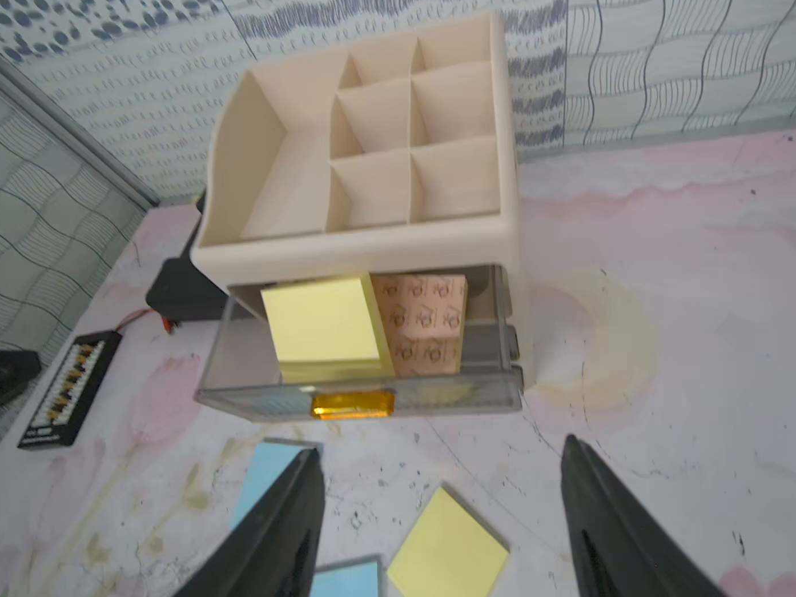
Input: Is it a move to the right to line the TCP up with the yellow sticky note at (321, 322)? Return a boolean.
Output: False
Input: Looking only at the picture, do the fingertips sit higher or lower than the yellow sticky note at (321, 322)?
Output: Lower
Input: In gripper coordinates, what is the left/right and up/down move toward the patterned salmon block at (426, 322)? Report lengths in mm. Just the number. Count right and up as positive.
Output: -10, -74
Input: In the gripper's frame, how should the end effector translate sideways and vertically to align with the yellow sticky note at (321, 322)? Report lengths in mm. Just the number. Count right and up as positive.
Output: -75, -58
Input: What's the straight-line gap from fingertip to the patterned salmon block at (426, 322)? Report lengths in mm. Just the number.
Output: 173
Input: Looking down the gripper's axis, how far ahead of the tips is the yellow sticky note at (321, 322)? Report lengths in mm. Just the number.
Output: 133
